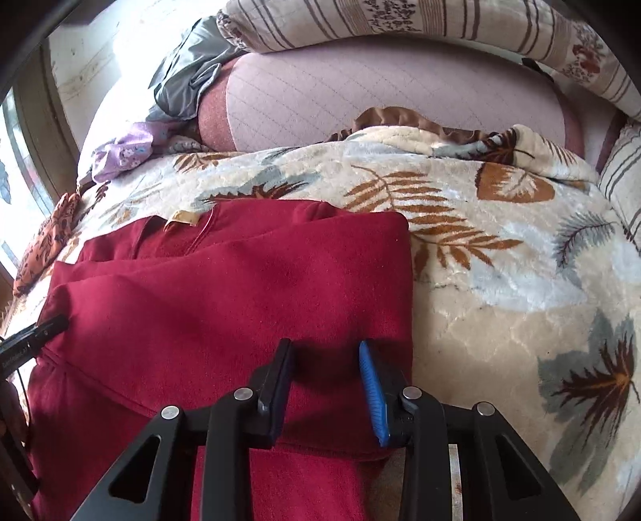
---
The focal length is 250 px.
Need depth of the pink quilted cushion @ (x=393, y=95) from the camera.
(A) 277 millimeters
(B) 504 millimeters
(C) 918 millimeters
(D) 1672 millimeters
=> A
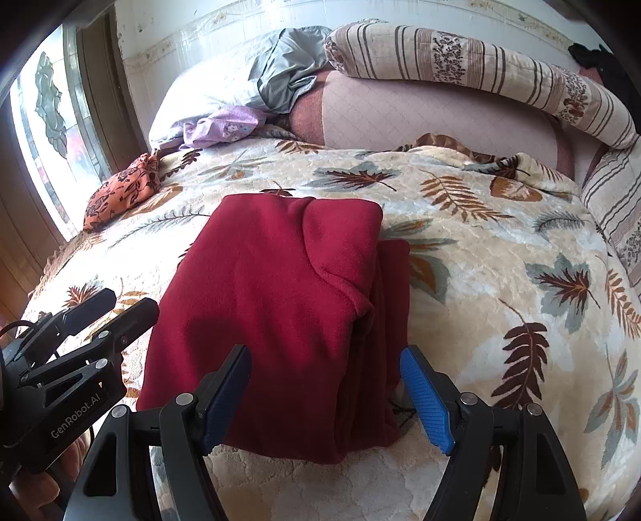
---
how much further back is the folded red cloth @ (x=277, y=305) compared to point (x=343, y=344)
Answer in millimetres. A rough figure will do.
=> 24 millimeters
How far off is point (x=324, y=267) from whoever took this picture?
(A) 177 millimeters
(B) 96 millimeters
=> A
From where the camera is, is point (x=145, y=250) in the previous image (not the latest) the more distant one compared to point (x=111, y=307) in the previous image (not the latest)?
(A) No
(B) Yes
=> B
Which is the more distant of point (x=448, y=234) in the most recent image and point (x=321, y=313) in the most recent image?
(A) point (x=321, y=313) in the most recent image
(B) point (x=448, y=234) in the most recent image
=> B
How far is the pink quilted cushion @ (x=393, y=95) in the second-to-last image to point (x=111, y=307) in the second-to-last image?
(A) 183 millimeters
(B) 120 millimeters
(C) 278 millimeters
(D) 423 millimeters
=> D
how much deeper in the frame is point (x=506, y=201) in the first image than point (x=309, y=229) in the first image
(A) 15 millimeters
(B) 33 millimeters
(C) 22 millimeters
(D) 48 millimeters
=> D
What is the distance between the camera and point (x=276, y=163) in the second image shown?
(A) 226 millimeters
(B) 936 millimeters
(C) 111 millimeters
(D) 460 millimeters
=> D
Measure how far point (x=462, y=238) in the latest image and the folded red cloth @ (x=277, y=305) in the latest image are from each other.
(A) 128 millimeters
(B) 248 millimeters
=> B
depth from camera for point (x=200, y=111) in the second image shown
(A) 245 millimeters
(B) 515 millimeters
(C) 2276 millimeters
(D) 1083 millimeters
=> B
